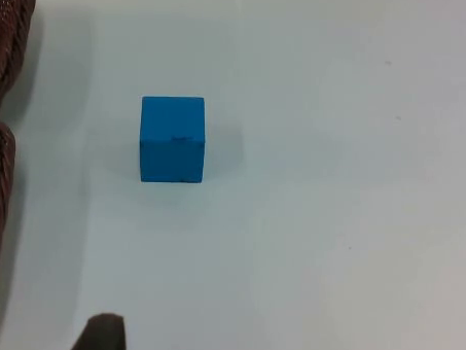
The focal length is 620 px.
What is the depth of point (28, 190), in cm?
49.5
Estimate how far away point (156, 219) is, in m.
0.475
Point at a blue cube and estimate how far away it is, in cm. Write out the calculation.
Position in the image: (171, 120)
Opposite edges: (172, 97), (172, 181)
Size in the image = 181 - 97 = 84 px
Real size ≈ 6.6 cm
Distance from the camera = focal length * real size / size in the image = 620 * 6.6 / 84 = 48.7 cm
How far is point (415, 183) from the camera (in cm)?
49.7
